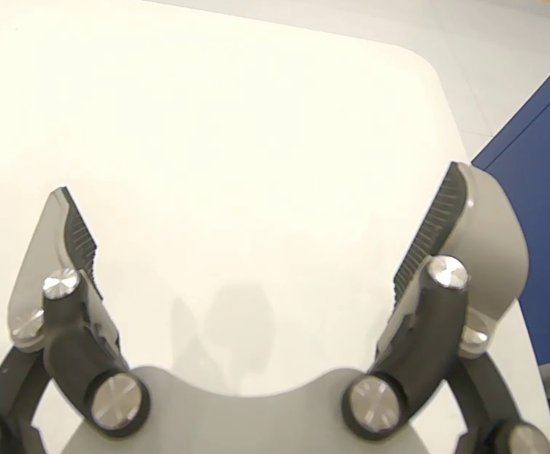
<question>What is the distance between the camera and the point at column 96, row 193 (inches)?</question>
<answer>9.5 inches</answer>
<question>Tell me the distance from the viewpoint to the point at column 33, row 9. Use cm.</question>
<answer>32.7 centimeters</answer>
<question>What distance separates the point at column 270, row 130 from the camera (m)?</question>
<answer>0.304 meters</answer>
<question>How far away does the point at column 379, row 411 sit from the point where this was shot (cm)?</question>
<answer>6.3 centimeters</answer>
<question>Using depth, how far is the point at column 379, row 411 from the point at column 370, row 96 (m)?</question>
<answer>0.343 meters</answer>
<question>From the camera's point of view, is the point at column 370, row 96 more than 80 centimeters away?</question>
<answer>no</answer>
